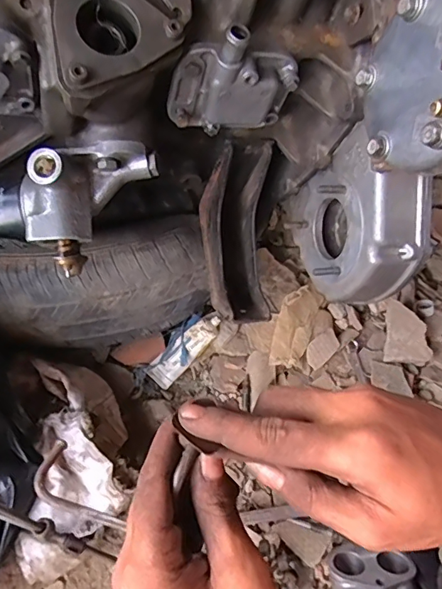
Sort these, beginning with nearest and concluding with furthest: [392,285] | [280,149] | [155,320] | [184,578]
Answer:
[184,578]
[392,285]
[280,149]
[155,320]

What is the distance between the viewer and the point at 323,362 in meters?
0.717

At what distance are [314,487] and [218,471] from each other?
1.88 inches

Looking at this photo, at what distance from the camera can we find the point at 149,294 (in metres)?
0.605

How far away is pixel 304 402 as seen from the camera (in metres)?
0.240

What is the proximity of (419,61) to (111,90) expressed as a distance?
22.0cm

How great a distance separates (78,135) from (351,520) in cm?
39.1

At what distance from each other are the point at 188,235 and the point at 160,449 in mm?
412

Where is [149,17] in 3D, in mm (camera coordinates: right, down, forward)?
(-55, -213, 360)

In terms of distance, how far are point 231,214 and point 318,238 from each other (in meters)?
0.150

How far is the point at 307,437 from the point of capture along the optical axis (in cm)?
21.6

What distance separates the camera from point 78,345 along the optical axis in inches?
24.99

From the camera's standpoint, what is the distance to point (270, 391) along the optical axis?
0.250 meters

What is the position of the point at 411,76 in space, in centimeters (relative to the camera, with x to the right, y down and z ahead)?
(12.5, -14.3, 30.8)

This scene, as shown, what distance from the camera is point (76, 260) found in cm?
46.2

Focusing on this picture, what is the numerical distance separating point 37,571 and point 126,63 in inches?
20.91

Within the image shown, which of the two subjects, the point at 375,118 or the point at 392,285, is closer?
the point at 375,118

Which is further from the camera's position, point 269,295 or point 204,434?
point 269,295

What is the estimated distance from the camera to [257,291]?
60.3 cm

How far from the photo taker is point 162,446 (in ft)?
0.773

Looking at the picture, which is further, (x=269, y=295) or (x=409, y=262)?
(x=269, y=295)

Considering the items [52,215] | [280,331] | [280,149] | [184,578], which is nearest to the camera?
[184,578]

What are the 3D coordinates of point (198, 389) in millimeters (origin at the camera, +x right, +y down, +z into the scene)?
(-34, 140, 691)
